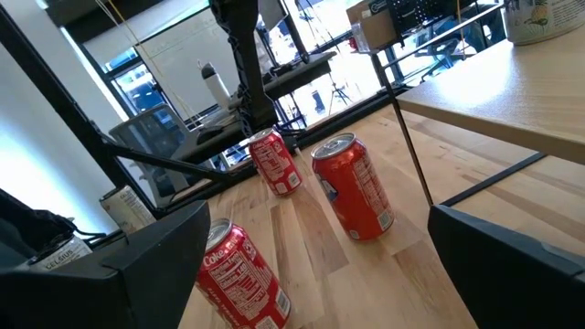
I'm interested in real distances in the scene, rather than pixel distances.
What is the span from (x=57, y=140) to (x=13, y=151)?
0.435 meters

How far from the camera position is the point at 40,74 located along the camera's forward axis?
0.591 metres

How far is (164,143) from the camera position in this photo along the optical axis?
7.873 feet

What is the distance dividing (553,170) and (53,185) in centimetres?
348.4

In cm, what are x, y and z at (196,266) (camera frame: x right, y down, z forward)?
(-3.2, 3.2, 9.5)

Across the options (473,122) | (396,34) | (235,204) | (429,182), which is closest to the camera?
(473,122)

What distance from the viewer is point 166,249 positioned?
0.249 ft

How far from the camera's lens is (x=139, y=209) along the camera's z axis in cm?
57.5

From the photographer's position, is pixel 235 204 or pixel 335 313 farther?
pixel 235 204

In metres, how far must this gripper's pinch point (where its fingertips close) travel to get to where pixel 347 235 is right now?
0.281

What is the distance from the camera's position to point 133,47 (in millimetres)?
3227

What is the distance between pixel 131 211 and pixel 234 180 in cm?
27.3

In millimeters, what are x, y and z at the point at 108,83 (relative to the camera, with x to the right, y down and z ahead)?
(-2145, -924, 3328)

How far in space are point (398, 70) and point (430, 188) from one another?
138.79 inches

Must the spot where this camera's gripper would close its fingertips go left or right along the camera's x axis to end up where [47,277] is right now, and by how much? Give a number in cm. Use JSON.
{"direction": "left", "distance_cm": 4.7}

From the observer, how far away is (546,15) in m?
0.238

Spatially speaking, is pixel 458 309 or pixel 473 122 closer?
pixel 473 122

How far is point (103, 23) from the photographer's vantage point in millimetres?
3132

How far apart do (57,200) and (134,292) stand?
342.0 cm

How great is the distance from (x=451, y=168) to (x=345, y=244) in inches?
7.23

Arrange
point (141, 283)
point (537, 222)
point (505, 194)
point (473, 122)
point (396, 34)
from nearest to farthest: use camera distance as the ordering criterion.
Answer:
point (141, 283) < point (473, 122) < point (537, 222) < point (505, 194) < point (396, 34)

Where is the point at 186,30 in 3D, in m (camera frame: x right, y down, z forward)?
(-1.189, -1.435, 3.149)

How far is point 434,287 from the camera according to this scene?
27.0 centimetres

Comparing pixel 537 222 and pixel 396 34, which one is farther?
pixel 396 34

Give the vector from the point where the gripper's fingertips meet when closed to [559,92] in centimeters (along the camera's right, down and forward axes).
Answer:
(14.1, -6.1, 6.2)

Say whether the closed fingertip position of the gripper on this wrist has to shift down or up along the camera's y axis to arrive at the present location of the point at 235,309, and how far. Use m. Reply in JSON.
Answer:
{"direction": "down", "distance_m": 0.116}

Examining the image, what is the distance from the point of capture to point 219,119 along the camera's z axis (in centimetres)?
139.7
